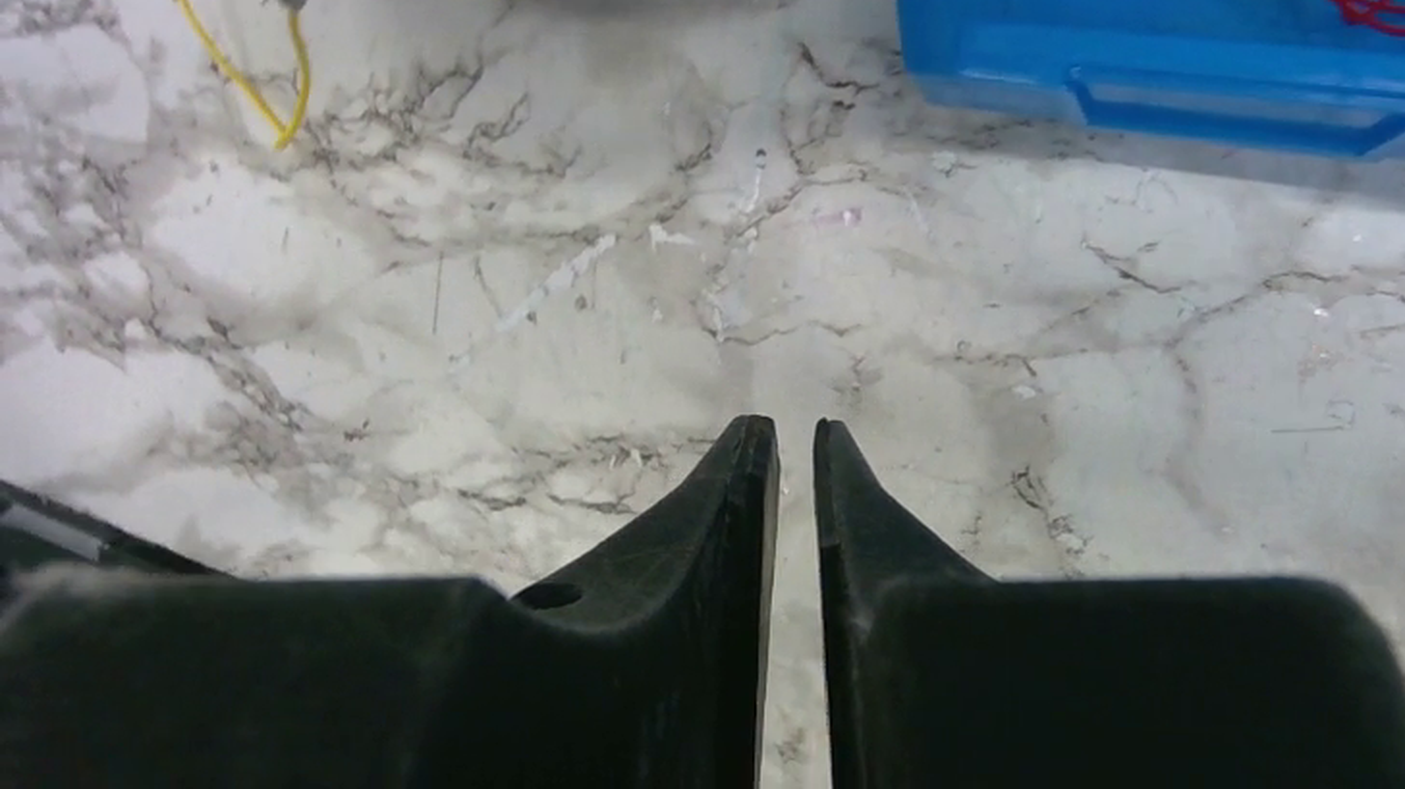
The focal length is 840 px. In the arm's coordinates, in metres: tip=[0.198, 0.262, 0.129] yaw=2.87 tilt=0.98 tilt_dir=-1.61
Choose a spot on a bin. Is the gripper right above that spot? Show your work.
Bin: pixel (1257, 83)
Where the gripper would land: (931, 417)
Gap right in the picture ≈ 0.086 m
Gap up in the picture ≈ 0.075 m
Picture right, in the arm's axes = (cos(yaw), sin(yaw)) = (cos(2.87), sin(2.87)) = (-0.963, 0.268)
Picture up, in the arm's axes = (-sin(yaw), cos(yaw)) = (-0.268, -0.963)
Move = gap right × picture right + gap up × picture up = 0.086 × (-0.963, 0.268) + 0.075 × (-0.268, -0.963) = (-0.103, -0.049) m
Goal = tip + move = (0.198, 0.262) + (-0.103, -0.049) = (0.095, 0.213) m
Distance to move = √((-0.103)² + (-0.049)²) = 0.114 m
Lined up (within 0.02 m)? 0.114 ≥ 0.02, so no
